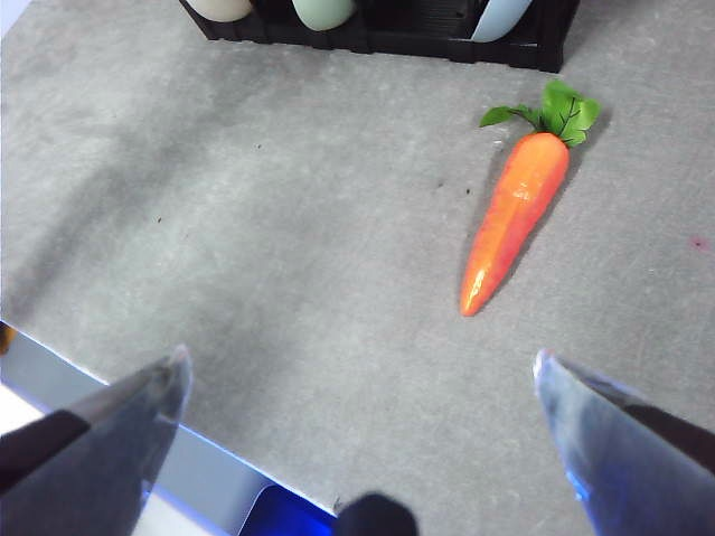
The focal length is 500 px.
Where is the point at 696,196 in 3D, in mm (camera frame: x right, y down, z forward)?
(229, -48, 337)

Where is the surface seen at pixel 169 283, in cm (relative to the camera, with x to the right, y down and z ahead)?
(-17.0, 1.4, 46.1)

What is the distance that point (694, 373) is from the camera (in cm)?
29.8

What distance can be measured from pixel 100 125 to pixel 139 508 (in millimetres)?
587

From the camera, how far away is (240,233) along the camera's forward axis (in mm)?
456

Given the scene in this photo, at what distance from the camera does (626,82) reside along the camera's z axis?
38.9 cm

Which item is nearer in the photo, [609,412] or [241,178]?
[609,412]

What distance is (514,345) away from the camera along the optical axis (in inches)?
13.40

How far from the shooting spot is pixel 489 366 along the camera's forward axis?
340mm

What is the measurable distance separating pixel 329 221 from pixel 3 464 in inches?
14.17

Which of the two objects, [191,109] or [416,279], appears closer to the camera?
[416,279]

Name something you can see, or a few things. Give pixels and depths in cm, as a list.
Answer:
- carrot (515, 218): 34.7 cm

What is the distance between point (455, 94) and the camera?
0.440 m

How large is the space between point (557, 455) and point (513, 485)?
32mm

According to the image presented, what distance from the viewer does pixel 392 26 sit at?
47.2 cm

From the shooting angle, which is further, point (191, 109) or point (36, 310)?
point (191, 109)

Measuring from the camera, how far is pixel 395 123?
1.471ft

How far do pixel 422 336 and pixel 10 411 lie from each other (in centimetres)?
39.5
